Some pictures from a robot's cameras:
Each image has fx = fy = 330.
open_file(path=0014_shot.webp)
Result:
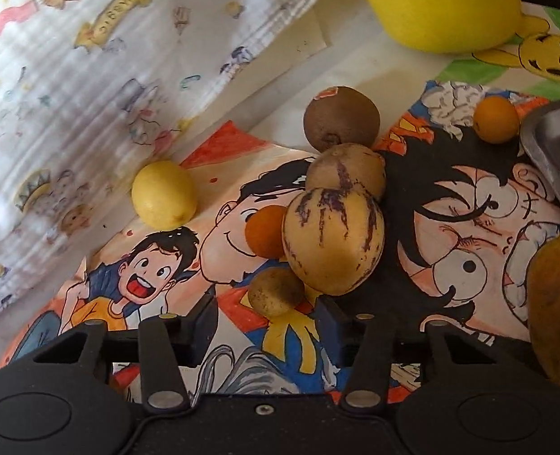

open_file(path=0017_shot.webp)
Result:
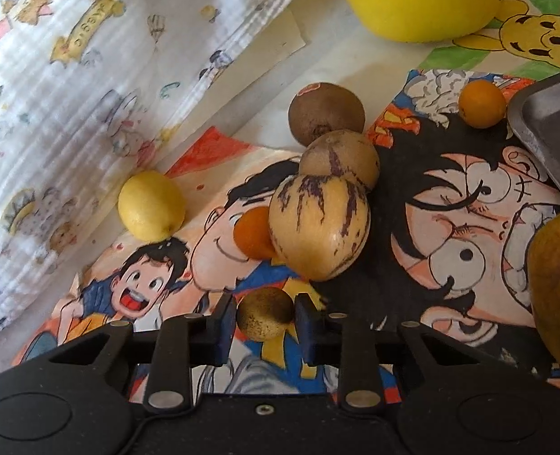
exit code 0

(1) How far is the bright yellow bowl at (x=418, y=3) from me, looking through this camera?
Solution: 23.5 cm
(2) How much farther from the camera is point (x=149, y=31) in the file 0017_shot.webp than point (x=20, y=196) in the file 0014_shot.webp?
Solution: 3.0 cm
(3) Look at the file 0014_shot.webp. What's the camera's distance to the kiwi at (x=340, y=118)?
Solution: 21.9 cm
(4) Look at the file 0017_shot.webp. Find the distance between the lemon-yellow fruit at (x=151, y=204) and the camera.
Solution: 24.2 cm
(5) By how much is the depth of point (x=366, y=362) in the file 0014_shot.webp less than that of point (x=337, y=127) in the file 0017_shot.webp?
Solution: 14.2 cm
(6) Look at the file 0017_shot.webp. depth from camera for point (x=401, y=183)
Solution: 19.9 cm
